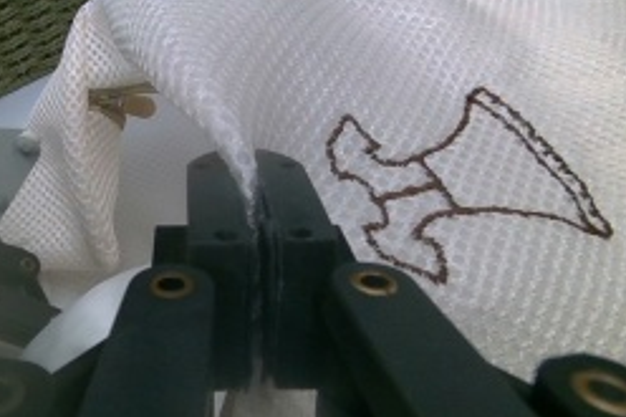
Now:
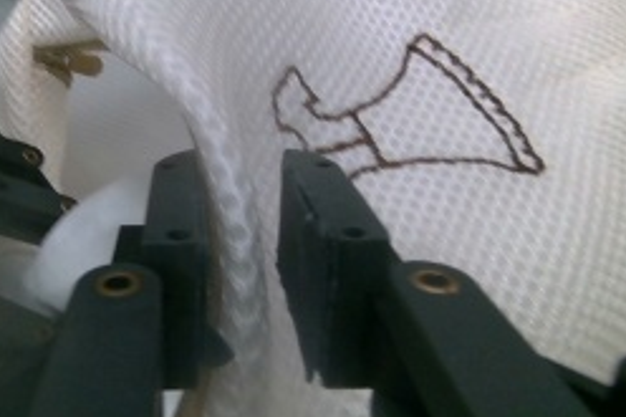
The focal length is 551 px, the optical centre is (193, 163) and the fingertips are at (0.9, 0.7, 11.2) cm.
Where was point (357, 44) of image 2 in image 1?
[416, 92]
